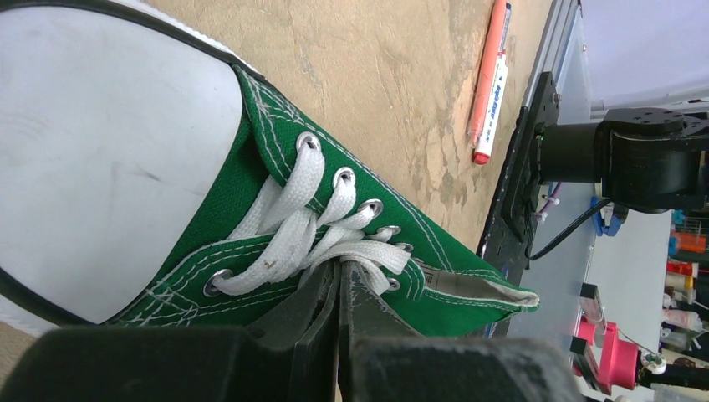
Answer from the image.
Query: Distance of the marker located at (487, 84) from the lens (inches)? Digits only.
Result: 11.5
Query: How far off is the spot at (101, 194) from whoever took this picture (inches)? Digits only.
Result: 2.9
